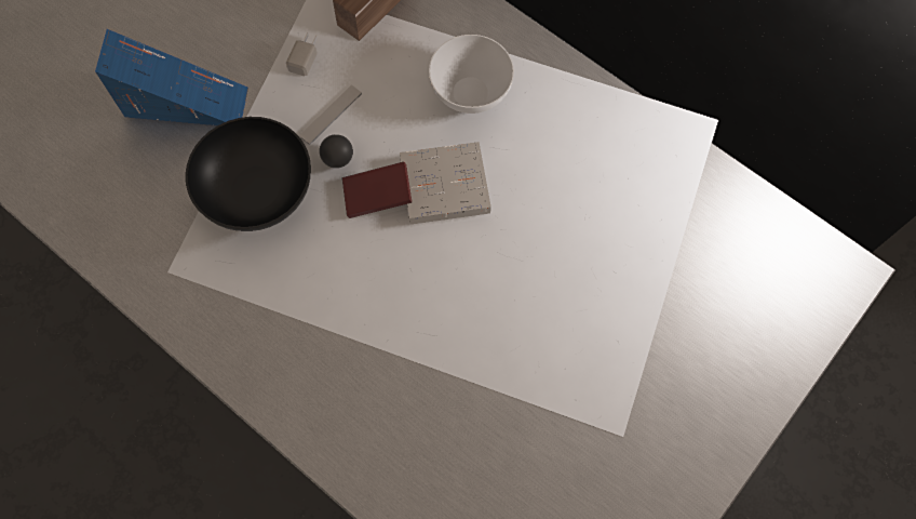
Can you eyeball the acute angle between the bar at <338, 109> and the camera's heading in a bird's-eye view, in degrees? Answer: 38
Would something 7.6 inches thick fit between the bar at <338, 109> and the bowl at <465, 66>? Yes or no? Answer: no
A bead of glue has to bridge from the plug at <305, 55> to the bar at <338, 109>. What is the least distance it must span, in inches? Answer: 2.2
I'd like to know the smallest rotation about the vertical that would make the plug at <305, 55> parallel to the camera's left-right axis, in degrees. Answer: 71
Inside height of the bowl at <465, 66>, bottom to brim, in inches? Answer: 2.1
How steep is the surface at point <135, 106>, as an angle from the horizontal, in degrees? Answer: 90
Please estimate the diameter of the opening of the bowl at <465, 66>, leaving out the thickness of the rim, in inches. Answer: 4.2
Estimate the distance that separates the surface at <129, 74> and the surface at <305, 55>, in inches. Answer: 8.8
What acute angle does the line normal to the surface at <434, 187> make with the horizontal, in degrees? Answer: 90
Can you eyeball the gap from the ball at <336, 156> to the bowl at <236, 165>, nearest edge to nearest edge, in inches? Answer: 0.7
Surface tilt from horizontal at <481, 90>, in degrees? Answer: 1
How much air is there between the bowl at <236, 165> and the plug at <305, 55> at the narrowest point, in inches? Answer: 3.9
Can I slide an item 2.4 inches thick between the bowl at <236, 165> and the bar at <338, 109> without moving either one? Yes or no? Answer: no
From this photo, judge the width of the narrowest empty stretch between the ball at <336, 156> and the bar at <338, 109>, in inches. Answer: 0.9
